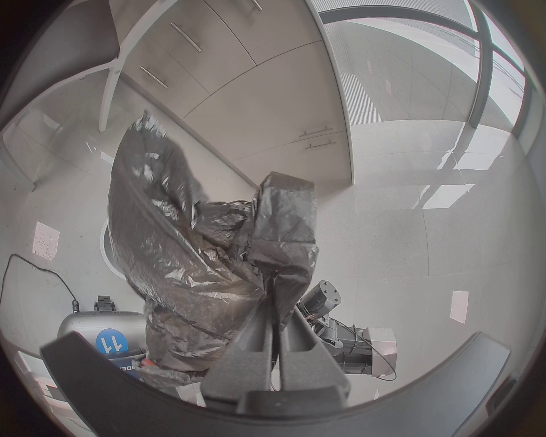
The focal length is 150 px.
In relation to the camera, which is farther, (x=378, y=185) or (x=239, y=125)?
(x=378, y=185)

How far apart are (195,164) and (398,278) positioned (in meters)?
1.259

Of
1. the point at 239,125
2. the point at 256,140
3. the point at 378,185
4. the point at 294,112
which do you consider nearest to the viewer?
the point at 294,112

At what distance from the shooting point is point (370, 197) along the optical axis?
786mm

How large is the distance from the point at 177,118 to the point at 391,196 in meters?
1.276

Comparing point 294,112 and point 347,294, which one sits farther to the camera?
point 347,294

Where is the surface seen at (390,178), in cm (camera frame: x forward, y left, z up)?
(75.0, -73.5, 24.6)

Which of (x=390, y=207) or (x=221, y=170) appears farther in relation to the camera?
(x=221, y=170)

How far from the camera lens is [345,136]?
0.566 metres

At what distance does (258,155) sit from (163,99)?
1.811 feet

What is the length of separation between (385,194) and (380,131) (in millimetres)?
566

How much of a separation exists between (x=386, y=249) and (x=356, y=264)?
0.593 ft

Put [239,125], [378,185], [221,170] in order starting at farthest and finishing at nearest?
[221,170]
[378,185]
[239,125]

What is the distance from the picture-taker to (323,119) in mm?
511

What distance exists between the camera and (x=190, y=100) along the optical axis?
0.464m

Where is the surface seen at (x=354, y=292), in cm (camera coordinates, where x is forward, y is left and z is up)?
(66.2, -42.8, -39.2)

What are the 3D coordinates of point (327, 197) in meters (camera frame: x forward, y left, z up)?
(0.926, -0.359, 0.139)

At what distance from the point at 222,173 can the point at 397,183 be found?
3.693ft

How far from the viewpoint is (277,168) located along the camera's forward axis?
874 mm

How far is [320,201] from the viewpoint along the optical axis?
94.4 centimetres

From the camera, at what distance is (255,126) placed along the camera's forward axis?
598 millimetres

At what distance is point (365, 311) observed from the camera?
59.7cm

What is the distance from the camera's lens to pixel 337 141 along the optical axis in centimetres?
60.6
